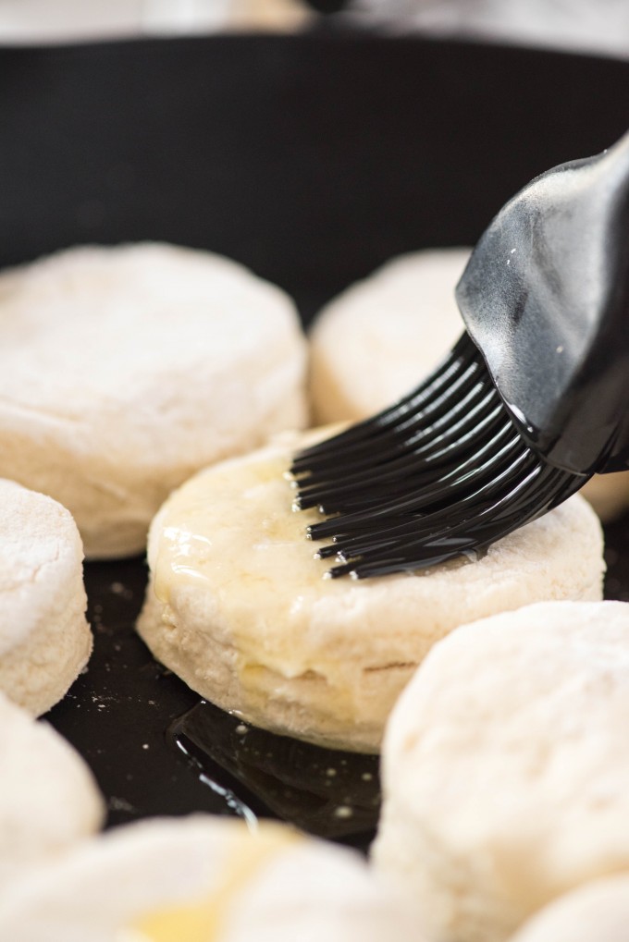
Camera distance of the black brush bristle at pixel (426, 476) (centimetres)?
23.6 centimetres.
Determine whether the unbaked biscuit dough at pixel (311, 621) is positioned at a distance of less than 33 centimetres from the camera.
yep
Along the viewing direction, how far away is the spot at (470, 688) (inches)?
Roughly 7.9 inches.
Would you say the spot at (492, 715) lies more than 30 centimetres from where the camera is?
nope
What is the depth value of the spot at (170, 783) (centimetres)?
The camera is 22.0 centimetres from the spot at (170, 783).
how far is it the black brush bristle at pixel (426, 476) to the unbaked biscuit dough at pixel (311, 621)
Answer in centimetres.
3.2 centimetres or so.
